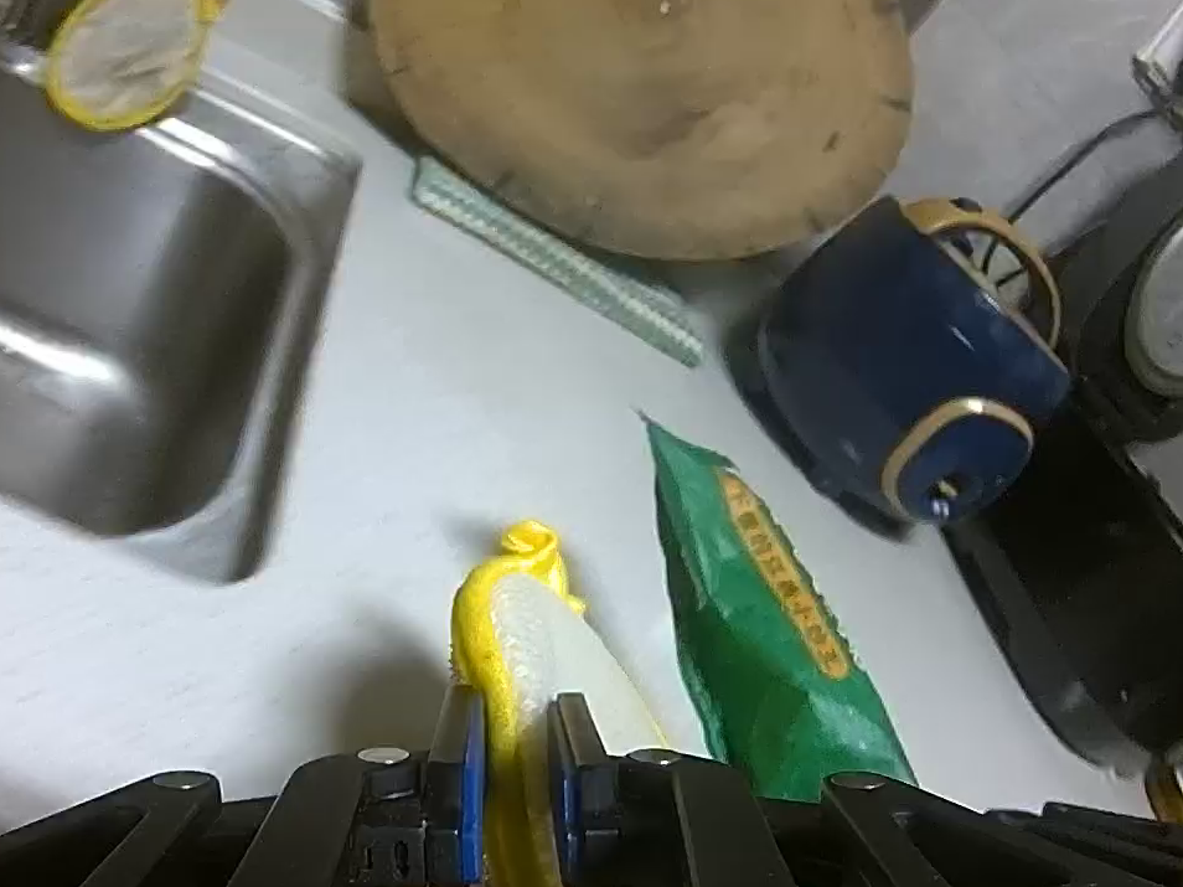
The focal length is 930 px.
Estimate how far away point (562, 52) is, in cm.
57.0
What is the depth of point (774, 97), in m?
0.592
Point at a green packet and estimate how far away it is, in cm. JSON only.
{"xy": [781, 692], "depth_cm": 24.2}
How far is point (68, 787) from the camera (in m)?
0.197
